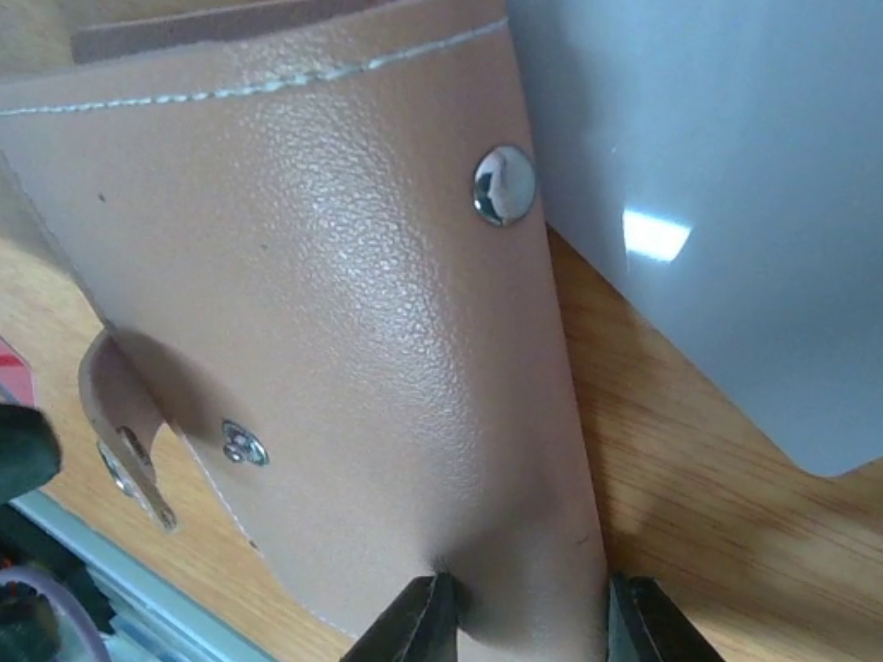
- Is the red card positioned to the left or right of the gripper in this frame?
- left
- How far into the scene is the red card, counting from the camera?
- about 216 mm
